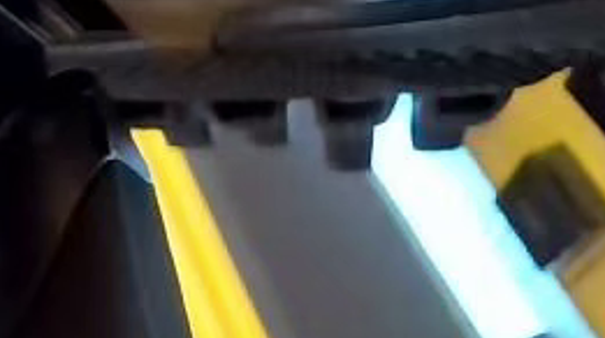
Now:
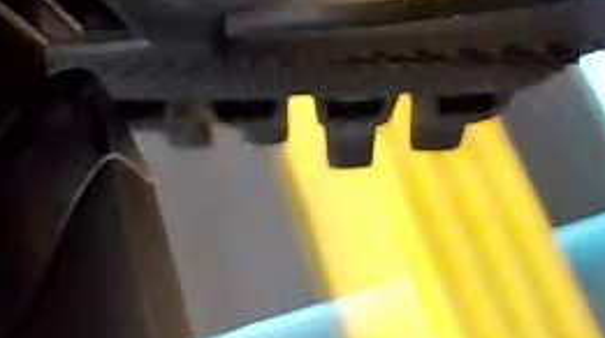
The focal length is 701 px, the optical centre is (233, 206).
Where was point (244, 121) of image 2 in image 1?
on the gripper
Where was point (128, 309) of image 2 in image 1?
on the gripper
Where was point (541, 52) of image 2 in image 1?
on the gripper
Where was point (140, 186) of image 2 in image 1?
on the gripper
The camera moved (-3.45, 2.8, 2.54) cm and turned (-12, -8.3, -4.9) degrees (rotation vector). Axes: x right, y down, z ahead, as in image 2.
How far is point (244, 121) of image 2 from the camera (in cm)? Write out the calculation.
In image 1: it moves with the camera, so can't triangulate
Depth by eye ≈ 10.7 cm
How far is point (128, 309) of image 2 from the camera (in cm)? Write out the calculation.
In image 1: it moves with the camera, so can't triangulate
Depth by eye ≈ 6.5 cm
